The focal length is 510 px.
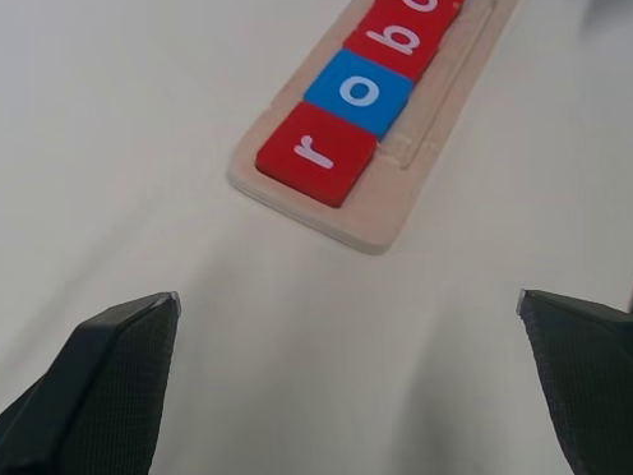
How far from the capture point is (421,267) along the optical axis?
0.158 metres

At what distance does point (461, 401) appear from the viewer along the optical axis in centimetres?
13.8

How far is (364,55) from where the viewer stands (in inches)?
7.45

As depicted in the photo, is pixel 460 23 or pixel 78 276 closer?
pixel 78 276

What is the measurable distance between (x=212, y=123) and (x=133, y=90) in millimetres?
33

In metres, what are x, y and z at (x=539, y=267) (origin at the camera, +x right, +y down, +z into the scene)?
(0.072, 0.010, 0.162)

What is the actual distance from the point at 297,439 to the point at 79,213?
0.096 meters

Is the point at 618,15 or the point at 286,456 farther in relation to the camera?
the point at 618,15

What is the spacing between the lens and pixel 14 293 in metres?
0.142

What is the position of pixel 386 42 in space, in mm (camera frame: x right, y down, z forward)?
(26, -73, 194)

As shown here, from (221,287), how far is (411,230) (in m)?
0.063

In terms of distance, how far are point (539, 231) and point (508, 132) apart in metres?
0.043

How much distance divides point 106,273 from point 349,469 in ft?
0.291

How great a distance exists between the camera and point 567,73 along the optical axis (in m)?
0.210

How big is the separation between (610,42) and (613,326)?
7.69 inches

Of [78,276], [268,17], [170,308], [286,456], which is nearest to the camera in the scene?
[170,308]

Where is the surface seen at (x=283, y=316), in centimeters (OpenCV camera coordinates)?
(-0.9, 2.3, 14.6)

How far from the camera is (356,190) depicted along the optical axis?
0.164 m

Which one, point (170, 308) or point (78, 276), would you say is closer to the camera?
point (170, 308)

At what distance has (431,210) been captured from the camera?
6.65 inches

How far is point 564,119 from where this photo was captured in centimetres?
19.6

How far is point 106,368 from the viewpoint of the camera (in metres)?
0.069

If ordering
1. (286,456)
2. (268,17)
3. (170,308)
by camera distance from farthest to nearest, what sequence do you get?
(268,17) > (286,456) > (170,308)
